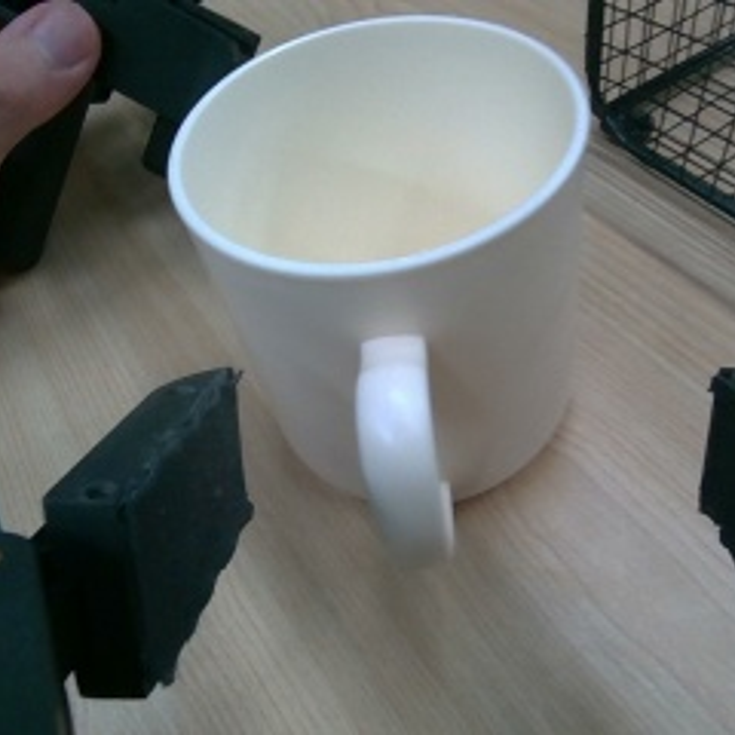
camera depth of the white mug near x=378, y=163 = 17.2 centimeters
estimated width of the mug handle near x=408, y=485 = 1.1 centimeters
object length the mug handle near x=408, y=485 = 3.8 centimeters
